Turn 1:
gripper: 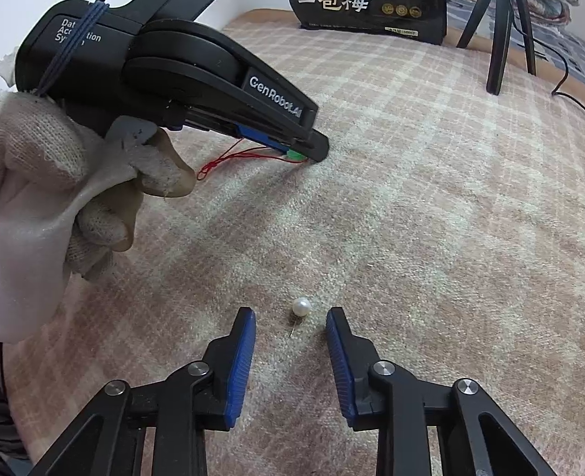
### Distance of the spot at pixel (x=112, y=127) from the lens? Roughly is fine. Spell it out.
Ninety millimetres.

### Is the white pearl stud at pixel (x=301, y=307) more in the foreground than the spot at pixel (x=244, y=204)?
Yes.

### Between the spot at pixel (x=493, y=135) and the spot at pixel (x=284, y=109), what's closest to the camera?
The spot at pixel (x=284, y=109).

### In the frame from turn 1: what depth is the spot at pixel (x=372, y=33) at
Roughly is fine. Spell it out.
Three hundred thirteen millimetres.

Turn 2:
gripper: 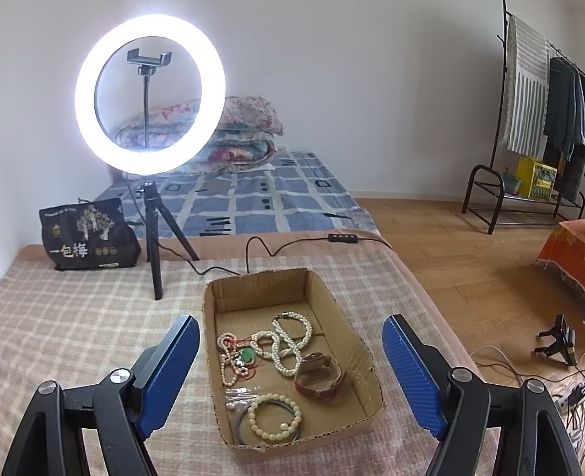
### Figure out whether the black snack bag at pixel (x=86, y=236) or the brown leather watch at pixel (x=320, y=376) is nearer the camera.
The brown leather watch.

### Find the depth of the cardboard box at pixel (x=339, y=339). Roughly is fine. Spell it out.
Three hundred fifty-five millimetres.

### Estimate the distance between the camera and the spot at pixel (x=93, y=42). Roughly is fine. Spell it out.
Seven hundred twelve millimetres.

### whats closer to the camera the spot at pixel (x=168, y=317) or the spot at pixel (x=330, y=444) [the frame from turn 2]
The spot at pixel (x=330, y=444).

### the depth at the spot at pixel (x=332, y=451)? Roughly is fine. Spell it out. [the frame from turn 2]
Two hundred thirty-eight millimetres.

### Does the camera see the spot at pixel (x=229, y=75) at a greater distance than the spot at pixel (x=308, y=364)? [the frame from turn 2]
Yes.

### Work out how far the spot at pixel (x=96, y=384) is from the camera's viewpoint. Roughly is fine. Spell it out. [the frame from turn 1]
One hundred twenty-eight millimetres.

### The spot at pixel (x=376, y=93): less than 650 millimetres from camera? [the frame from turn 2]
No.

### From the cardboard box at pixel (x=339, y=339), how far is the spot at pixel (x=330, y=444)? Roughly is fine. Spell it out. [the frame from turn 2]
One hundred forty-three millimetres.

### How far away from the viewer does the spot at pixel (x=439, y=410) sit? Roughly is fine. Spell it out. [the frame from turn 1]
Sixty-one millimetres.

